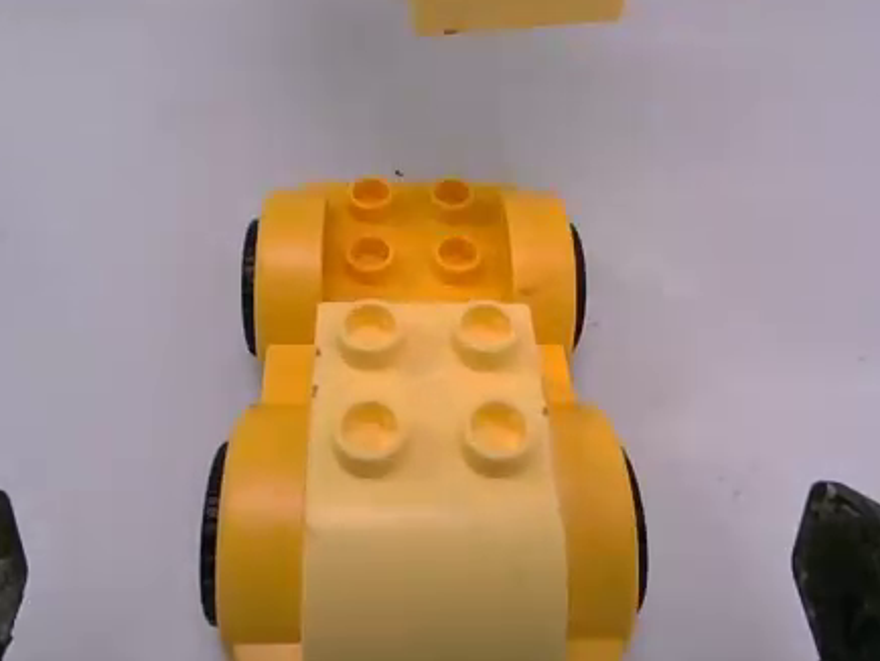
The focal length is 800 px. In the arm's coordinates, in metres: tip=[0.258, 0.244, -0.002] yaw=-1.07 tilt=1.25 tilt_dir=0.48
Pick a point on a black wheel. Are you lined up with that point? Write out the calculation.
Black wheel: pixel (207, 566)
Where the gripper would land if it went straight down: (411, 533)
Error right in the picture ≈ -0.026 m
Error up in the picture ≈ 0.002 m
Picture right, in the arm's axes = (cos(yaw), sin(yaw)) = (cos(-1.07), sin(-1.07)) = (0.480, -0.877)
Picture up, in the arm's axes = (-sin(yaw), cos(yaw)) = (0.877, 0.480)
Move = error right × picture right + error up × picture up = -0.026 × (0.480, -0.877) + 0.002 × (0.877, 0.480) = (-0.011, 0.024) m
Target = tip + move = (0.258, 0.244) + (-0.011, 0.024) = (0.247, 0.268) m
Length of the move = √((-0.011)² + 0.024²) = 0.026 m
Lined up (within 0.02 m)? 0.026 ≥ 0.02, so no
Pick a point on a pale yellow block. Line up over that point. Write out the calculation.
Pale yellow block: pixel (436, 597)
Where the gripper would land if it went straight down: (411, 533)
Error right in the picture ≈ 0.003 m
Error up in the picture ≈ -0.005 m
Picture right, in the arm's axes = (cos(yaw), sin(yaw)) = (cos(-1.07), sin(-1.07)) = (0.480, -0.877)
Picture up, in the arm's axes = (-sin(yaw), cos(yaw)) = (0.877, 0.480)
Move = error right × picture right + error up × picture up = 0.003 × (0.480, -0.877) + (-0.005) × (0.877, 0.480) = (-0.003, -0.005) m
Target = tip + move = (0.258, 0.244) + (-0.003, -0.005) = (0.255, 0.239) m
Length of the move = √((-0.003)² + (-0.005)²) = 0.006 m
Lined up to begin with (within 0.02 m)? 0.006 < 0.02, so yes
